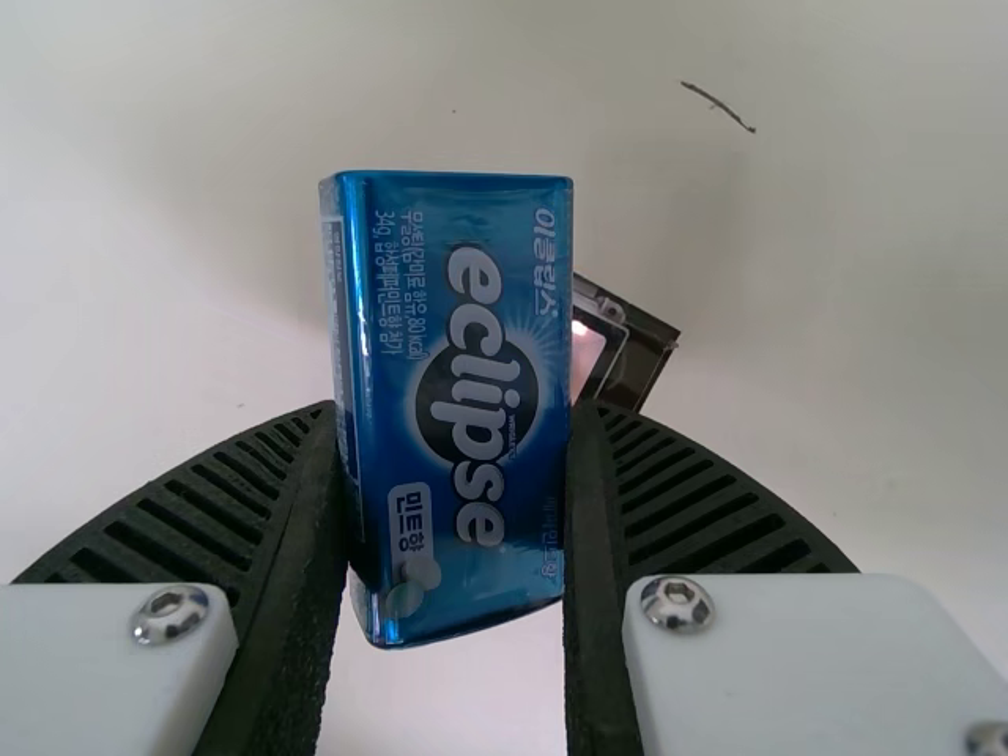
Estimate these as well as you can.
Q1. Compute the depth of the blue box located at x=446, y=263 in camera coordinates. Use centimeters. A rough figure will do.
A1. I'd estimate 9 cm.

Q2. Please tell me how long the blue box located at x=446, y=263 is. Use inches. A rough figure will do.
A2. About 3 in, I think.

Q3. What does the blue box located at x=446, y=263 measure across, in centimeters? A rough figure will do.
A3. Maybe 4 cm.

